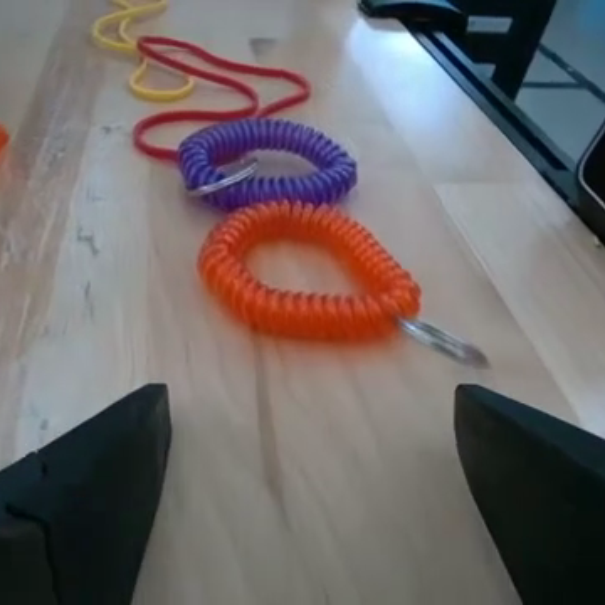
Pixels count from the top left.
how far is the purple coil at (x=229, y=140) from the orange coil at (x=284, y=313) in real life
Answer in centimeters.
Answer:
8 cm
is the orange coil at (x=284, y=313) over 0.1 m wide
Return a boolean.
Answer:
false
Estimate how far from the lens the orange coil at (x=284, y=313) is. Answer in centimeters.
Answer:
13 cm
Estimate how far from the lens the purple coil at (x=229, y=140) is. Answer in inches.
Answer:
7 in
